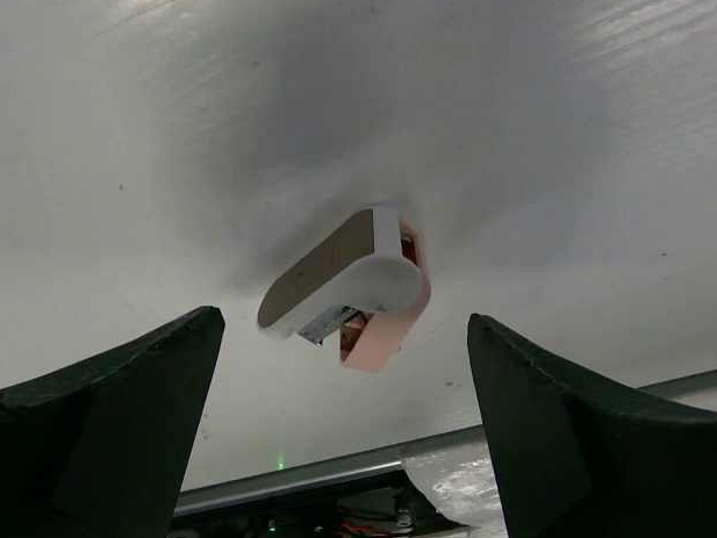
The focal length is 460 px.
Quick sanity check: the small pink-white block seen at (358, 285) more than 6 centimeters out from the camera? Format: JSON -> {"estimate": true}
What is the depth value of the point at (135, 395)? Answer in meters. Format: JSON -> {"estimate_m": 0.096}
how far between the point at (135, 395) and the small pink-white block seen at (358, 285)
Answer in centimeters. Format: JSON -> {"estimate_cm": 7.2}
